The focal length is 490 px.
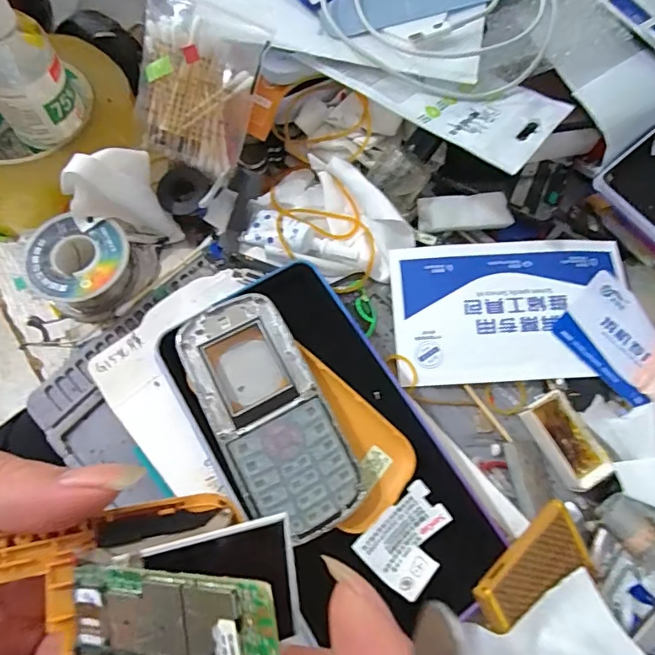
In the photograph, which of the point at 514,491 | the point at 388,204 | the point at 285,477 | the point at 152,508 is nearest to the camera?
the point at 152,508

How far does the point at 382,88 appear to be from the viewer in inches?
10.63

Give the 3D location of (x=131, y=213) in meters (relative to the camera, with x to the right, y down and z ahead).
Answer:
(-0.110, -0.065, 0.275)

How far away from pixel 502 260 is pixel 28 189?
0.910 ft

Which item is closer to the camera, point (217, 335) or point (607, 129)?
point (217, 335)

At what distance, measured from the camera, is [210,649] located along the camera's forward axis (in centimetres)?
10.8

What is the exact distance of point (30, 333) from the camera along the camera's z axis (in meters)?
0.28

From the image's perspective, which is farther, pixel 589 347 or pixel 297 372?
pixel 589 347

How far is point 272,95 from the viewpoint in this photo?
0.962 ft

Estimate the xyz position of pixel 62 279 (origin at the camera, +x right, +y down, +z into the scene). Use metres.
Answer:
(-0.138, -0.026, 0.258)

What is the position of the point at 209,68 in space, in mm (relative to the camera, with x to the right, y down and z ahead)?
(-65, -143, 263)

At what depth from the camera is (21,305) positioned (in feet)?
0.94

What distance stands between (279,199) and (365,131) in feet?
0.23

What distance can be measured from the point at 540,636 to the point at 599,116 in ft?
0.94

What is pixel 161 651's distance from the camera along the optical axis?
0.12 meters

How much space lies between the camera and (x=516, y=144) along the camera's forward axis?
0.25m

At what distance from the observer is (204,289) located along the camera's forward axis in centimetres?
28.0

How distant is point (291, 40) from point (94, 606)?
27.5 cm

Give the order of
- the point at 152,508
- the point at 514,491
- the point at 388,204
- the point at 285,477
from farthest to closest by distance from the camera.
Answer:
1. the point at 388,204
2. the point at 514,491
3. the point at 285,477
4. the point at 152,508

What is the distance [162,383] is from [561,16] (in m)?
0.32

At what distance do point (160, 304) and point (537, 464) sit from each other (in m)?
0.22

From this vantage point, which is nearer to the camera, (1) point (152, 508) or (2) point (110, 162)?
(1) point (152, 508)

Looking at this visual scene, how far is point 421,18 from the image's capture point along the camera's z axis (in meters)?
0.28
